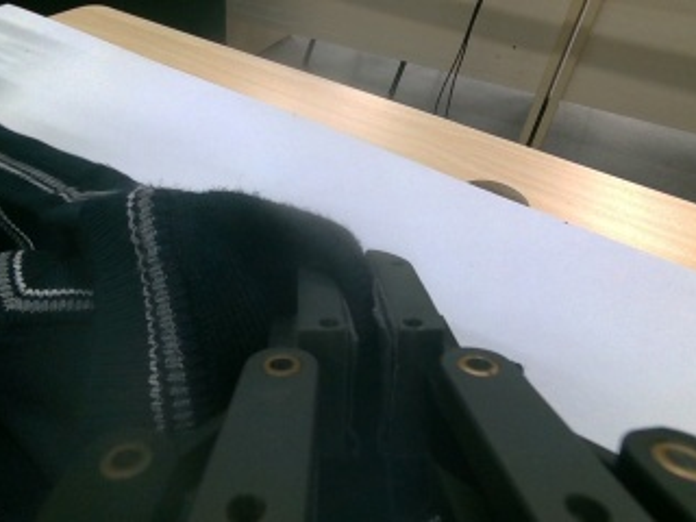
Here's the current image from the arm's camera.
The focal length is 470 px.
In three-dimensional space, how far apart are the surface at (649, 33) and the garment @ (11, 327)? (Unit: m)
1.422
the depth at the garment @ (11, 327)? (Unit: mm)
144
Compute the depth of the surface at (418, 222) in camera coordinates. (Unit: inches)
11.0
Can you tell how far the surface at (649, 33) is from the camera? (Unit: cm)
116.9
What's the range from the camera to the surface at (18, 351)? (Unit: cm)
14.1
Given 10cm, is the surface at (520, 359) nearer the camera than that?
nope
